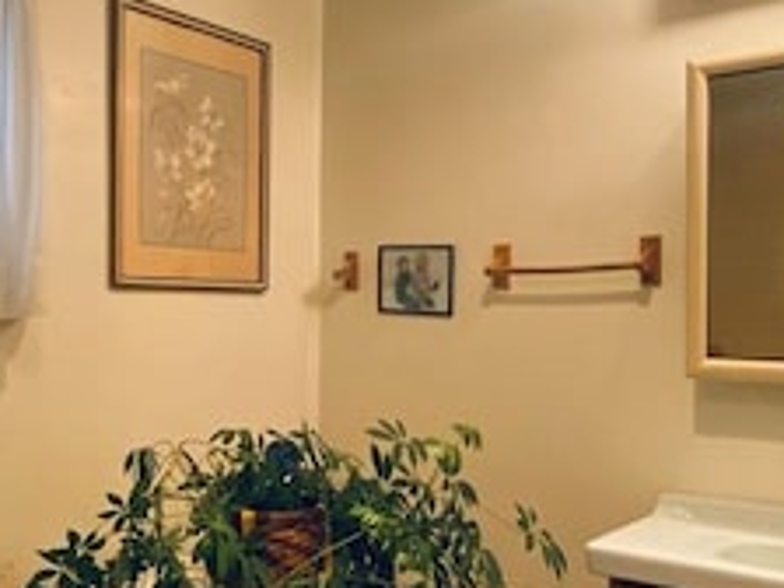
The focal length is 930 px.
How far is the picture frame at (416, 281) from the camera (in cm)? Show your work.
Edges: (375, 280), (455, 280)
True size ≈ 24.6 cm
Size in the image = 455 − 375 = 80 px
Depth = focal length × true size ÷ size in the image = 930 × 24.6 ÷ 80 = 286.0 cm
